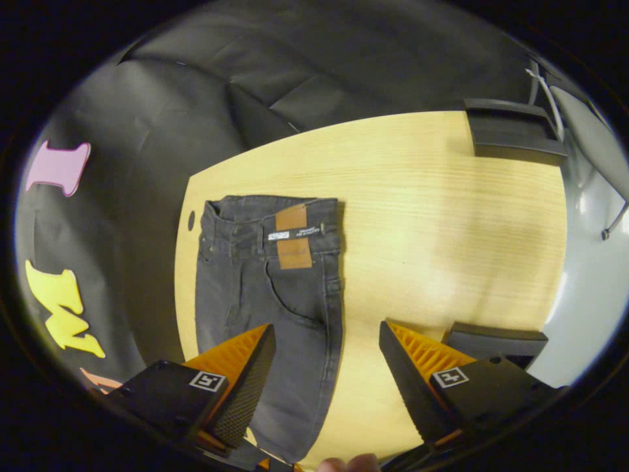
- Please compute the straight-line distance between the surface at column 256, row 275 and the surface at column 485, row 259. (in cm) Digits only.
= 23.9
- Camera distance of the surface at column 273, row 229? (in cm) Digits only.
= 23.0
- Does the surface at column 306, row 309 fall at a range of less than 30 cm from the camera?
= Yes
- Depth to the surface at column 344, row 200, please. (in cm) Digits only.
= 18.3
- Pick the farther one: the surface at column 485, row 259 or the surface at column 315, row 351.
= surface at column 315, row 351
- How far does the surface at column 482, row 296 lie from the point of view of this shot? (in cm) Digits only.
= 10.6
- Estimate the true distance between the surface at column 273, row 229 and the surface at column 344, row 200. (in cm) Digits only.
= 9.0
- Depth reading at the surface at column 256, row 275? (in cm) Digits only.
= 24.9
